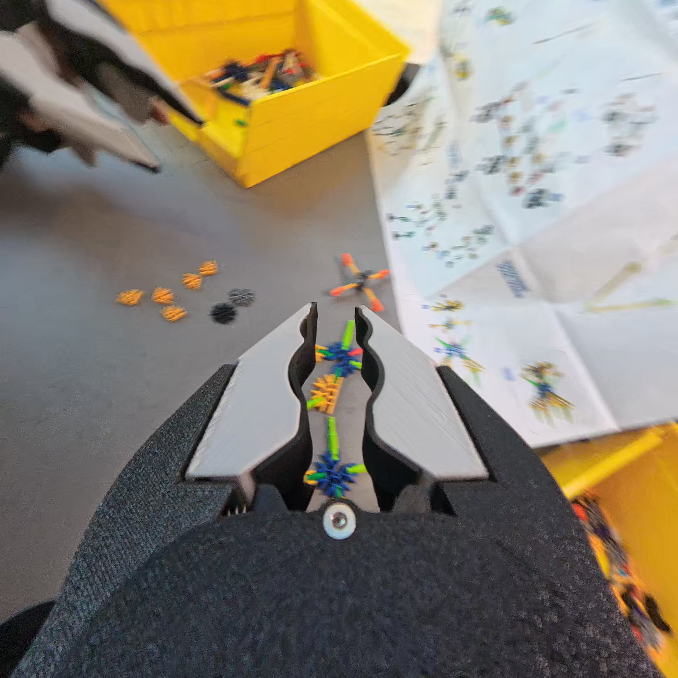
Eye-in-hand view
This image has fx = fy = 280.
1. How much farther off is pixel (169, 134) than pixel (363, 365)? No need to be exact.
about 9 in
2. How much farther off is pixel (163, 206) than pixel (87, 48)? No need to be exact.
about 4 in
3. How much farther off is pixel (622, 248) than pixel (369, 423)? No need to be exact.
about 6 in
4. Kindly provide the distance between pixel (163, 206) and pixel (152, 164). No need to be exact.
about 5 in
